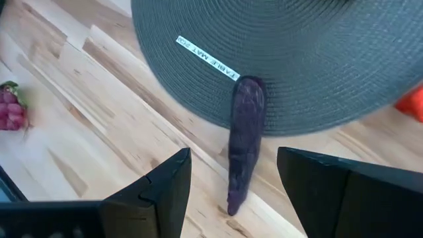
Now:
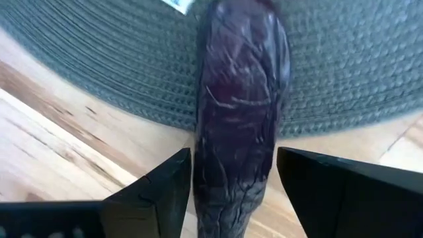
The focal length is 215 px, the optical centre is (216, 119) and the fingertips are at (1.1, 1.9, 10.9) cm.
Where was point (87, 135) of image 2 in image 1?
[187, 131]
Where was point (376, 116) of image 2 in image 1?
[318, 128]
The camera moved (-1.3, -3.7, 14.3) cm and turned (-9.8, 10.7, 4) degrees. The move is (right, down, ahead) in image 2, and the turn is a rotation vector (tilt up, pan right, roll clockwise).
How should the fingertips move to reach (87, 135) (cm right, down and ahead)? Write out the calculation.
In image 1: (187, 131)
Lens distortion: small
With the camera's turn undone = (187, 131) rotated by (9.8, -10.7, -4) degrees = (144, 97)
Parallax in x = 144 - 87 = 57 px
Pixels from centre = 144 - 216 = -72 px
Depth = (focal length * move right - pixels from centre * move ahead) / parallax = (215 * (-1.3) - (-72) * 14.3) / 57 = (-279.5 - (-1029.6)) / 57 = 750.1 / 57 = 13.2 cm
Right of the camera = (x - centre x) * depth / focal length = (87 - 216) * 13.2 / 215 = -7.9 cm
Down from the camera = (y - centre y) * depth / focal length = (135 - 119) * 13.2 / 215 = 1.0 cm
Offset = (right, down, depth) - fingertips = (-7.9, 1.0, 13.2) - (1.1, 1.9, 10.9) = (-9.0, -0.9, 2.3) cm
Would the fingertips close on that exact spot? no
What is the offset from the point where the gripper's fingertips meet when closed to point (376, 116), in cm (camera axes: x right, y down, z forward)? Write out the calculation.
In image 1: (318, 128)
Lens distortion: small
With the camera's turn undone = (318, 128) rotated by (9.8, -10.7, -4) degrees = (272, 86)
Parallax in x = 272 - 376 = -104 px
Pixels from centre = 272 - 216 = 56 px
Depth = (focal length * move right - pixels from centre * move ahead) / parallax = (215 * (-1.3) - 56 * 14.3) / (-104) = (-279.5 - 800.8) / (-104) = -1080.3 / (-104) = 10.4 cm
Right of the camera = (x - centre x) * depth / focal length = (376 - 216) * 10.4 / 215 = 7.7 cm
Down from the camera = (y - centre y) * depth / focal length = (116 - 119) * 10.4 / 215 = -0.1 cm
Offset = (right, down, depth) - fingertips = (7.7, -0.1, 10.4) - (1.1, 1.9, 10.9) = (6.6, -2.0, -0.5) cm
Would the fingertips close on that exact spot? no
